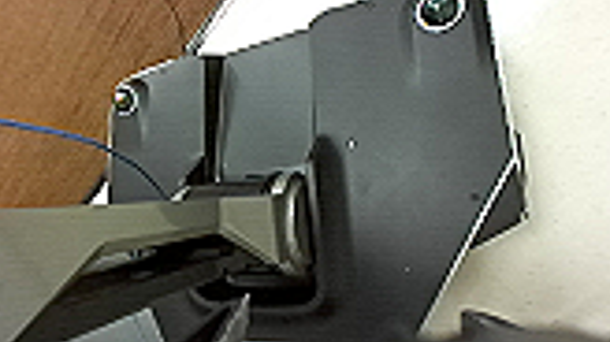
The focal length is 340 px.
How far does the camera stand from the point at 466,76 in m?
0.396

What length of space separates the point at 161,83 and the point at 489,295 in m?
0.711

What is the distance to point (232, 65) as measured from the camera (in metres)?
0.584

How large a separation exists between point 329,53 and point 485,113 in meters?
0.211

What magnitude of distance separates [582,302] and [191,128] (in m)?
0.728

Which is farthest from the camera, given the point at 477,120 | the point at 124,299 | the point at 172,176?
the point at 172,176

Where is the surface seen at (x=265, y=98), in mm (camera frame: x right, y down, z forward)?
(-64, -118, 546)

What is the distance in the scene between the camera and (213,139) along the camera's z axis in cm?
55.3

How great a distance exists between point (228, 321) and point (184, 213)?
16.3 cm

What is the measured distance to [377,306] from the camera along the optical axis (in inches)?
15.15

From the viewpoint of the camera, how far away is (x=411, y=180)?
0.398 meters

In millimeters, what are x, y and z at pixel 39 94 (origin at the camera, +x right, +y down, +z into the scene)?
(-802, -231, 1001)

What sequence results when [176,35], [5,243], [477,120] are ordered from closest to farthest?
[5,243] < [477,120] < [176,35]

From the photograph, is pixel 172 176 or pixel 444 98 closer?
pixel 444 98

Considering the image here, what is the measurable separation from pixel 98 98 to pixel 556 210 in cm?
119.2

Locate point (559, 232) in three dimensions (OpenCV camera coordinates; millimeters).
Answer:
(448, 108, 597)

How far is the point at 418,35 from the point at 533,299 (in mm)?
521

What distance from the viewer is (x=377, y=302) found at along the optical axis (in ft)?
1.265

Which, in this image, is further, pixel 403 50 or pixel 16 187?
pixel 16 187

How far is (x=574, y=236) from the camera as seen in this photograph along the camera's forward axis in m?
0.588

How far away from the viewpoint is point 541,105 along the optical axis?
600mm

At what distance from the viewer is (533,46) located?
606 millimetres
